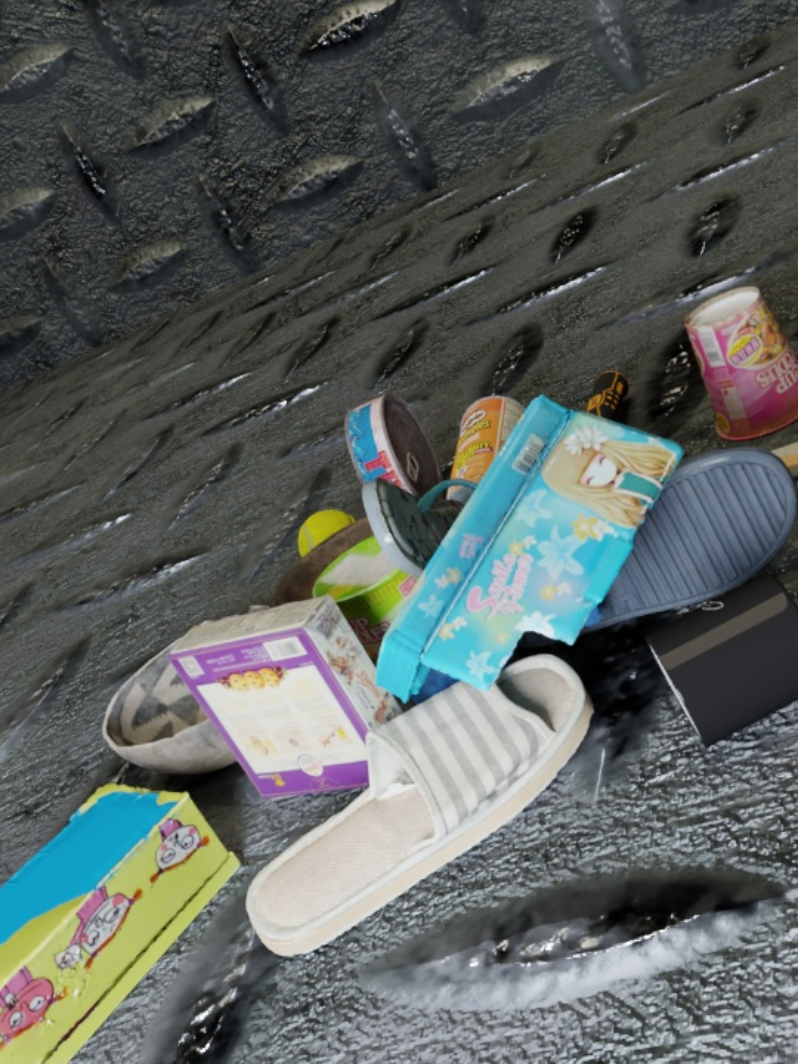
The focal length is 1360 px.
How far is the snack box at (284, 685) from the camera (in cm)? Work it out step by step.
Opposite edges: (238, 614), (354, 788)
Real span across the view ≈ 15.5 cm
Apparent span = √((354 - 238)² + (788 - 614)²) = 209 px
Depth = focal length × real span / apparent span = 1360 × 15.5 / 209 = 100.9 cm
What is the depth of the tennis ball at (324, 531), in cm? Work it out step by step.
Opposite edges: (299, 554), (353, 517)
Real span across the view ≈ 6.7 cm
Apparent span = √((353 - 299)² + (554 - 517)²) = 65 px
Depth = focal length × real span / apparent span = 1360 × 6.7 / 65 = 140.2 cm
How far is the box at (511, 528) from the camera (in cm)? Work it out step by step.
Opposite edges: (585, 412), (402, 701)
Real span across the view ≈ 23.5 cm
Apparent span = √((585 - 402)² + (701 - 412)²) = 342 px
Depth = focal length × real span / apparent span = 1360 × 23.5 / 342 = 93.5 cm
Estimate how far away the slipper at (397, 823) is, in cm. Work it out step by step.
Opposite edges: (245, 908), (581, 681)
Real span across the view ≈ 26.9 cm
Apparent span = √((581 - 245)² + (908 - 681)²) = 405 px
Depth = focal length × real span / apparent span = 1360 × 26.9 / 405 = 90.3 cm
